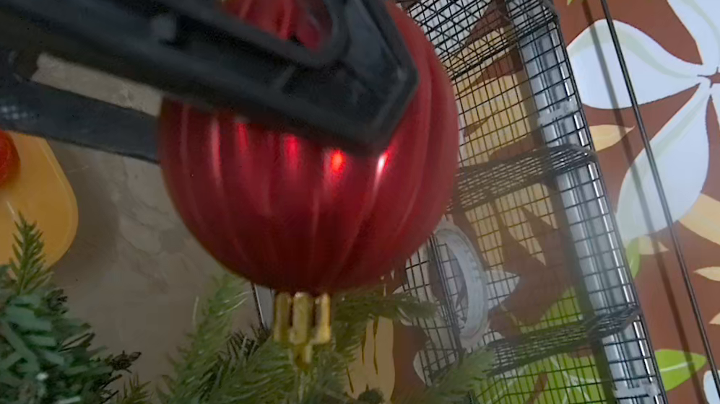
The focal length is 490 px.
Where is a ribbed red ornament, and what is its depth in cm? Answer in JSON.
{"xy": [300, 196], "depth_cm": 7.7}
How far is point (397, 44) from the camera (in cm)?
7.3
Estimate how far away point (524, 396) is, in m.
0.45
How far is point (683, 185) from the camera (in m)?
0.37
